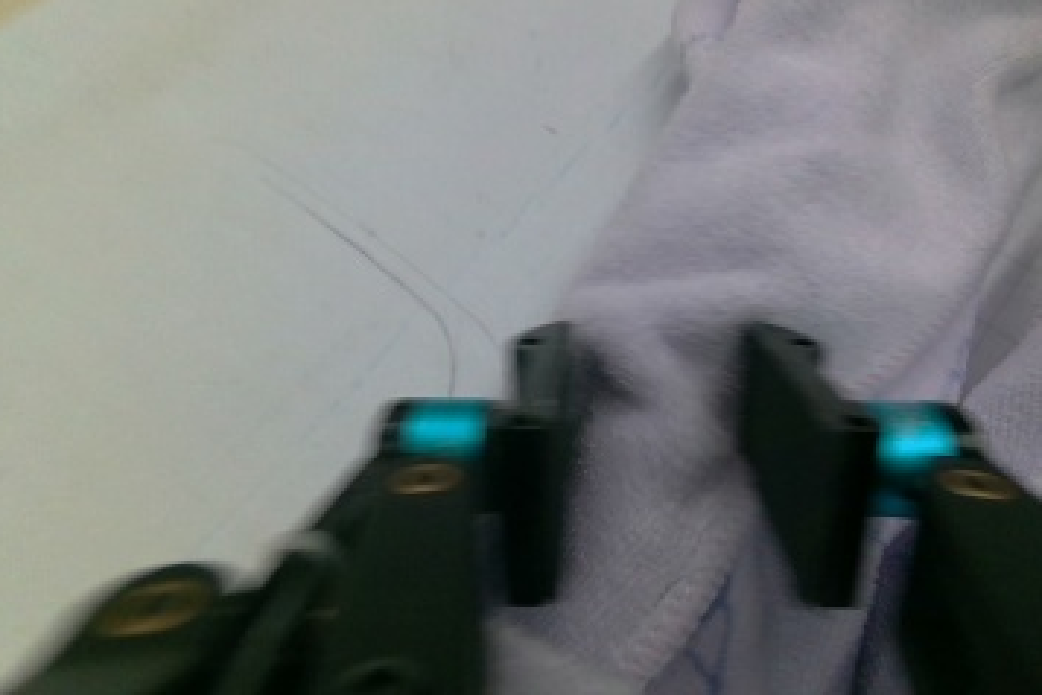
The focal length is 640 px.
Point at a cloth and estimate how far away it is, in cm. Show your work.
Pixel: (874, 112)
Edges: (617, 214), (960, 361)
Span in the image = sqrt((960 - 617)**2 + (361 - 214)**2) = 373 px
Physical span ~ 6.9 cm
Depth = focal length * physical span / span in the image = 640 * 6.9 / 373 = 11.8 cm
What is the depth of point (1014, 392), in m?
0.094
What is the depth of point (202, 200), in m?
0.178
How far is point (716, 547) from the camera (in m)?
0.098
